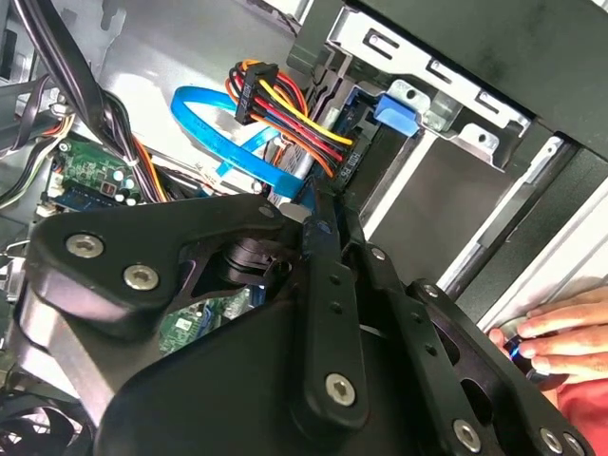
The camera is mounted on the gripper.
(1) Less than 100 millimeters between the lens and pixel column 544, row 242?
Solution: no
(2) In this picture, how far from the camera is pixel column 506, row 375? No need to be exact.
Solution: about 94 millimeters
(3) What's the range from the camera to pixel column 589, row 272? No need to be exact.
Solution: about 391 millimeters
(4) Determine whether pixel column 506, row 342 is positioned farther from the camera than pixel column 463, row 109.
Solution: yes
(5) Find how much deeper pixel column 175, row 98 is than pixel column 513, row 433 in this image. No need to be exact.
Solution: about 81 millimeters
